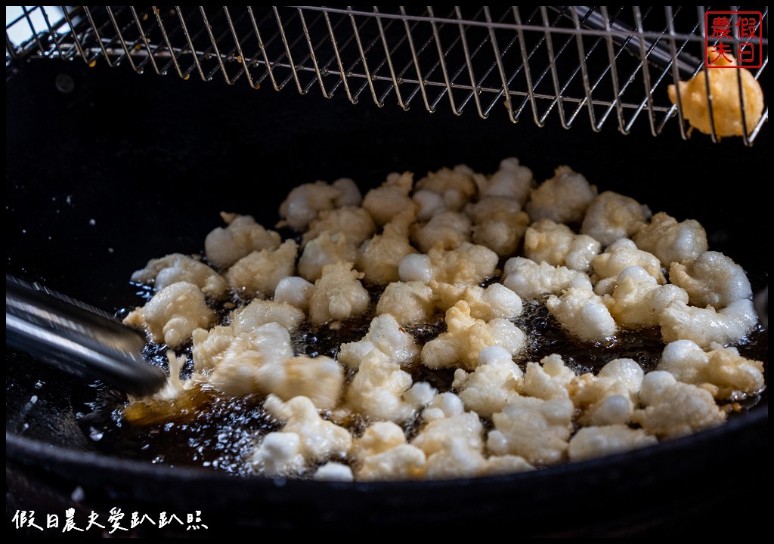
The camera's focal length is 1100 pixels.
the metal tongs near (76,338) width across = 3 centimeters
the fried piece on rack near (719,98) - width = 5 centimeters
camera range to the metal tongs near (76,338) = 56 centimeters
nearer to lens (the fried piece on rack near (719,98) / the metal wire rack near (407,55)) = the fried piece on rack
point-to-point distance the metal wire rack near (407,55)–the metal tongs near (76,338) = 35 centimeters
